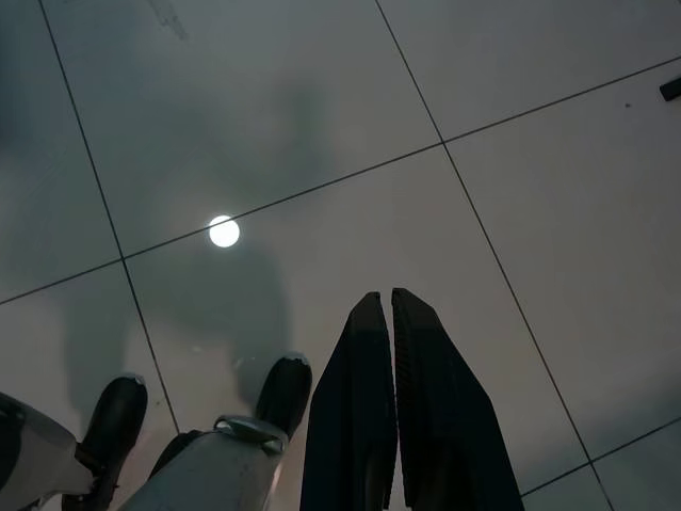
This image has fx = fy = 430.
Query: What distance separates point (90, 437) from the camera in inches? Round it. Leave out the unit.
Result: 24
Query: Give me the depth of point (272, 445). Measure in inches. Round it. Leave out the unit.
Result: 14
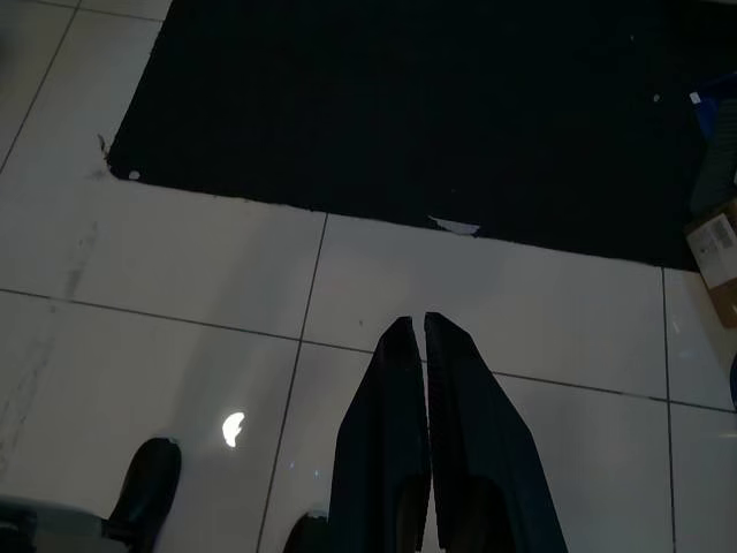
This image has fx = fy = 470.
Query: What distance separates point (341, 343) from the camera in inches? Round it. Leave out the unit.
Result: 28
Query: Give me the depth of point (214, 285). Measure in inches. Round it. Leave out the unit.
Result: 29
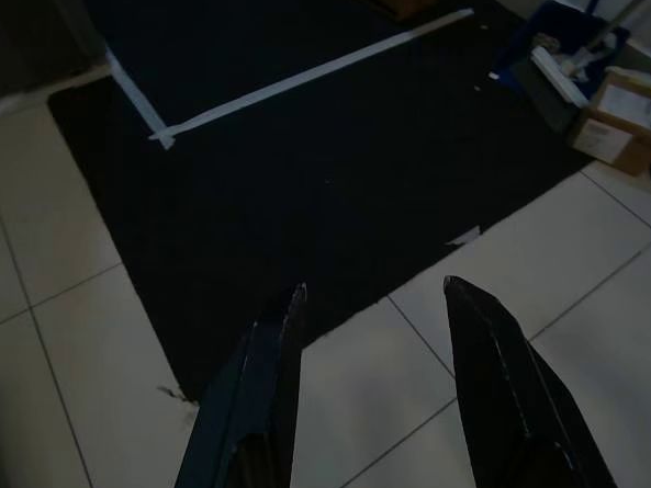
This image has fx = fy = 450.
Query: What distance separates point (101, 466) from the camera in inches? Round it. Leave out the unit.
Result: 28
Query: Give me the depth of point (369, 264). Measure in inches. Round it. Leave out the unit.
Result: 35
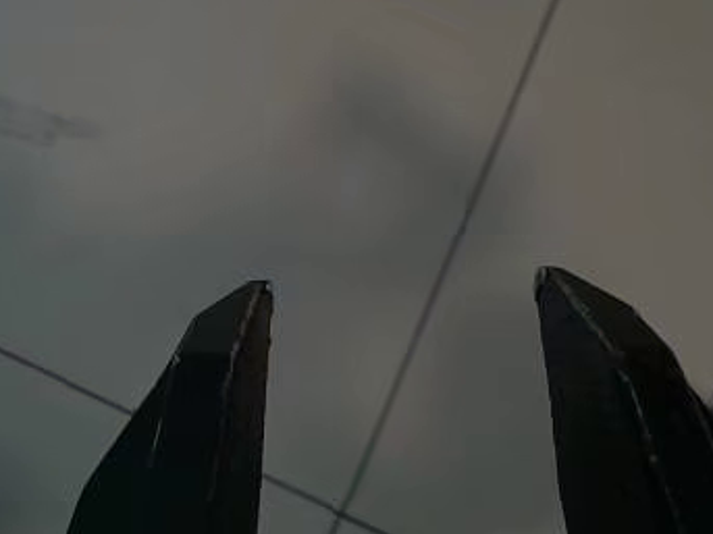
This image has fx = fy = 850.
Query: What distance separates point (400, 343) from the camera in inches? Round it. Leave out the unit.
Result: 28
Query: Give me the depth of point (389, 38). Measure in inches. Round it. Leave out the unit.
Result: 31
